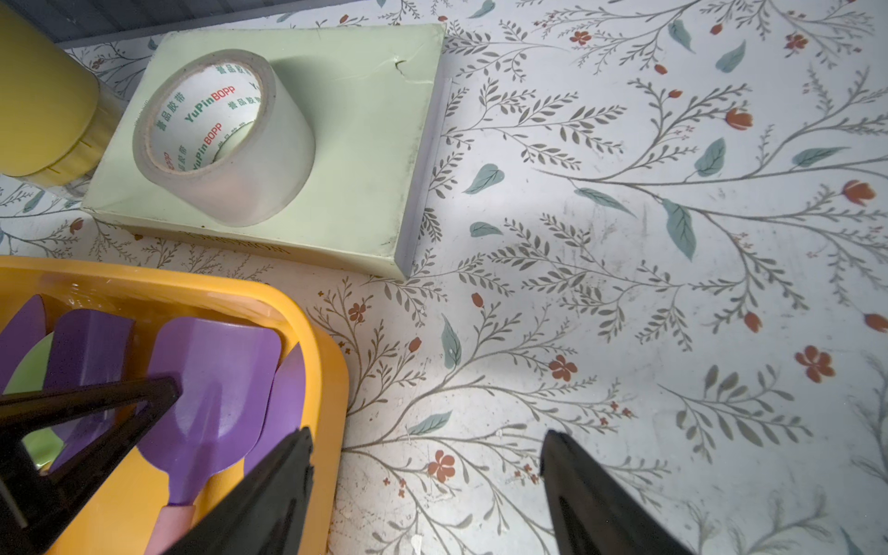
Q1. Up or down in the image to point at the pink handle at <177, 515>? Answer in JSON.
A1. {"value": "down"}

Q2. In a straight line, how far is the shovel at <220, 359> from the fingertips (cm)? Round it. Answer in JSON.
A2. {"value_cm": 18}

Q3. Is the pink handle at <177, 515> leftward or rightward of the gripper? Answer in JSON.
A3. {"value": "left"}

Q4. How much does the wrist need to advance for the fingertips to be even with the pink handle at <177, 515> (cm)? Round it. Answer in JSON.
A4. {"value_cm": 4}

